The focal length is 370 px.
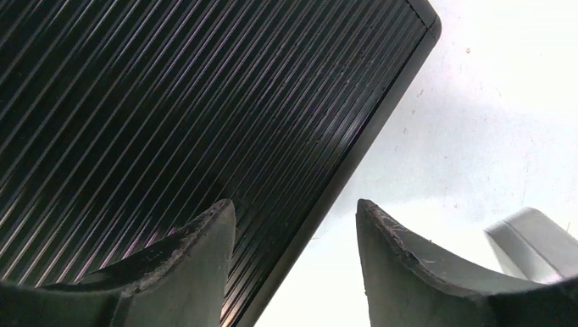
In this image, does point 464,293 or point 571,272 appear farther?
point 571,272

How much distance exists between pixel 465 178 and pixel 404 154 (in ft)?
0.28

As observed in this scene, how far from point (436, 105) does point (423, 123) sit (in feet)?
0.06

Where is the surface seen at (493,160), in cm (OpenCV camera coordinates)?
(19.4, -0.3, 33.9)

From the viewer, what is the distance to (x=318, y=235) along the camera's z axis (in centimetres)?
26.1

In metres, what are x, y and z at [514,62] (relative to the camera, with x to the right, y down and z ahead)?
(0.200, -0.090, 0.316)

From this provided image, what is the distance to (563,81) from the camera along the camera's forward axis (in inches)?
14.24

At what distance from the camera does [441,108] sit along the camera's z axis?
11.33 inches

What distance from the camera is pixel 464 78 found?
29.1 cm

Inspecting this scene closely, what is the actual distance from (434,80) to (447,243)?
6.20 inches

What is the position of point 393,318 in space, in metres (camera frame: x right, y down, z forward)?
(0.026, 0.039, 0.090)

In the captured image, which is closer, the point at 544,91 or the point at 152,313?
the point at 152,313

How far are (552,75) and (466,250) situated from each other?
0.19m

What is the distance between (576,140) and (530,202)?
9.4 cm

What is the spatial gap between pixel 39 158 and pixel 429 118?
0.834ft

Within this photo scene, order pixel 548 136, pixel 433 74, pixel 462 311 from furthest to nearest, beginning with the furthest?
pixel 548 136
pixel 433 74
pixel 462 311

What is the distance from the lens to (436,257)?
0.09m

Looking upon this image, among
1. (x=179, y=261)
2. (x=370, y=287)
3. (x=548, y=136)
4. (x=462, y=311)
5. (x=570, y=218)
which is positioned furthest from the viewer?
(x=570, y=218)

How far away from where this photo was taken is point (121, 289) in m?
0.06

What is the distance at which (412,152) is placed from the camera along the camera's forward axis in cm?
28.4

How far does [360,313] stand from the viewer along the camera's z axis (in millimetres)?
306

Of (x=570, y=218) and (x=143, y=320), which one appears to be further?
(x=570, y=218)

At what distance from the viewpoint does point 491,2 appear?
28.3 cm
